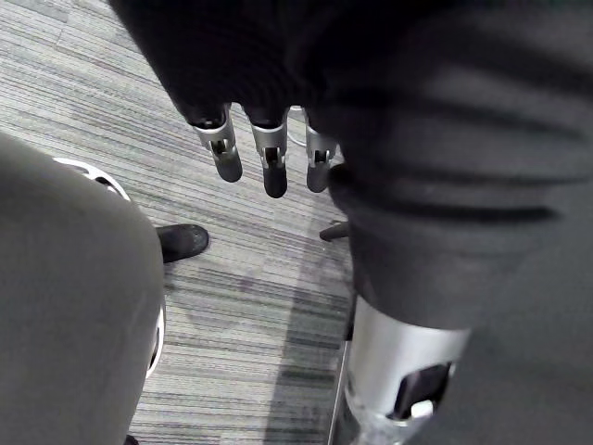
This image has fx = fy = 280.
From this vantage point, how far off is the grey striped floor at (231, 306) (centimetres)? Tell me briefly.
The grey striped floor at (231, 306) is at a depth of 59 centimetres.
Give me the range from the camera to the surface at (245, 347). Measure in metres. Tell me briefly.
Measured from the camera, the surface at (245, 347) is 0.60 metres away.
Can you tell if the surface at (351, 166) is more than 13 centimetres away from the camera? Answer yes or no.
No.
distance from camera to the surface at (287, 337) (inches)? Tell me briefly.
The camera sees the surface at (287, 337) at a depth of 25 inches.
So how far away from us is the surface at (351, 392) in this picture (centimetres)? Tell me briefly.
The camera sees the surface at (351, 392) at a depth of 9 centimetres.
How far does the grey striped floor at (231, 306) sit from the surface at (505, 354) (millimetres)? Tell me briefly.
Straight-line distance, the surface at (505, 354) to the grey striped floor at (231, 306): 491 millimetres.
